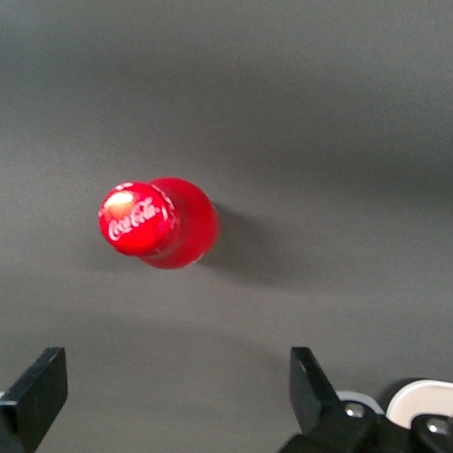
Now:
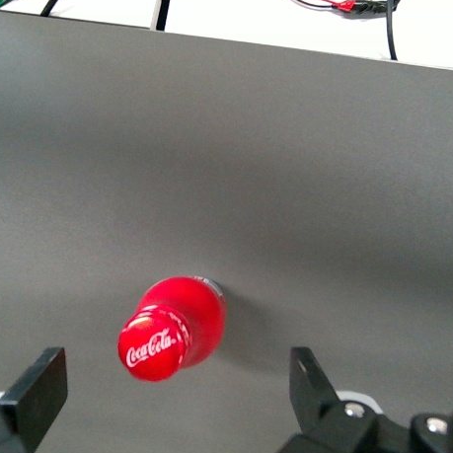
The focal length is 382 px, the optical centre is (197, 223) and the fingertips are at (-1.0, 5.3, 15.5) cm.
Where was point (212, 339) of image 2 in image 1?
[205, 238]
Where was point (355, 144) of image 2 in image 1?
[348, 46]
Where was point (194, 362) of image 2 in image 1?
[186, 259]
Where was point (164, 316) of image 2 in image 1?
[147, 188]
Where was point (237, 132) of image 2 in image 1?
[222, 41]
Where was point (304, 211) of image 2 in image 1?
[297, 121]
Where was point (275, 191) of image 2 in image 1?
[265, 102]
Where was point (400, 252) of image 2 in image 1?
[399, 157]
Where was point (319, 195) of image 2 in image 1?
[312, 104]
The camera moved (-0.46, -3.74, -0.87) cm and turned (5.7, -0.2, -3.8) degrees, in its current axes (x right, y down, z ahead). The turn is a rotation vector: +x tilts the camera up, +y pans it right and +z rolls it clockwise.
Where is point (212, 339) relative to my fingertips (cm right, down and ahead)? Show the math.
In image 1: (205, 238)
Lens distortion: small
With the camera's turn undone = (205, 238) rotated by (-5.7, 0.2, 3.8) degrees = (204, 277)
Parallax in y = 277 - 339 = -62 px
Pixels from centre = 277 - 223 = 54 px
Depth = (focal length * move down - pixels from centre * move ahead) / parallax = (382 * (-3.74) - 54 * (-0.87)) / (-62) = (-1428.68 - (-46.98)) / (-62) = -1381.7 / (-62) = 22.3 cm
Right of the camera = (x - centre x) * depth / focal length = (212 - 197) * 22.3 / 382 = 0.9 cm
Down from the camera = (y - centre y) * depth / focal length = (339 - 223) * 22.3 / 382 = 6.8 cm
From the fingertips = (right, down, depth) - fingertips = (0.9, 6.8, 22.3) - (-1.0, 5.3, 15.5) = (1.9, 1.5, 6.8) cm
Between the fingers? no
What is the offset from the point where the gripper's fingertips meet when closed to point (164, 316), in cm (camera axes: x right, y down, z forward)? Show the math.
In image 1: (147, 188)
Lens distortion: small
With the camera's turn undone = (147, 188) rotated by (-5.7, 0.2, 3.8) degrees = (150, 223)
Parallax in y = 223 - 316 = -93 px
Pixels from centre = 223 - 223 = 0 px
Depth = (focal length * move down - pixels from centre * move ahead) / parallax = (382 * (-3.74) - 0 * (-0.87)) / (-93) = (-1428.68 - 0) / (-93) = -1428.68 / (-93) = 15.4 cm
Right of the camera = (x - centre x) * depth / focal length = (164 - 197) * 15.4 / 382 = -1.3 cm
Down from the camera = (y - centre y) * depth / focal length = (316 - 223) * 15.4 / 382 = 3.7 cm
From the fingertips = (right, down, depth) - fingertips = (-1.3, 3.7, 15.4) - (-1.0, 5.3, 15.5) = (-0.3, -1.6, -0.1) cm
Between the fingers? maybe
